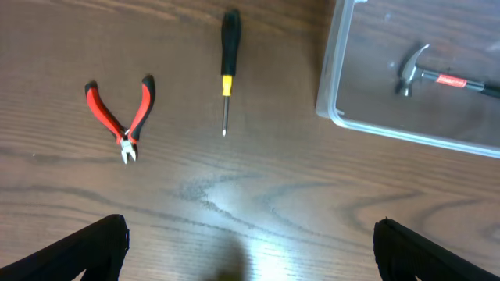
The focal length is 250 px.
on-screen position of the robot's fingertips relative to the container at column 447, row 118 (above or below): below
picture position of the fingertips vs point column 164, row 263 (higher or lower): higher
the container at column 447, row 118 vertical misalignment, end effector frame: down by 4.5 centimeters
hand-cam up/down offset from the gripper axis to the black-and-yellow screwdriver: up by 6.5 centimeters
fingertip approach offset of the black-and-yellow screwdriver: 27.1 centimeters
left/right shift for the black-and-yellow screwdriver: left by 2.5 centimeters
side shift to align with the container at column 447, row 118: right by 25.4 centimeters
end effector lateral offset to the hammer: right by 29.5 centimeters
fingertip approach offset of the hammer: 25.0 centimeters
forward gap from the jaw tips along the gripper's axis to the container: 23.7 centimeters
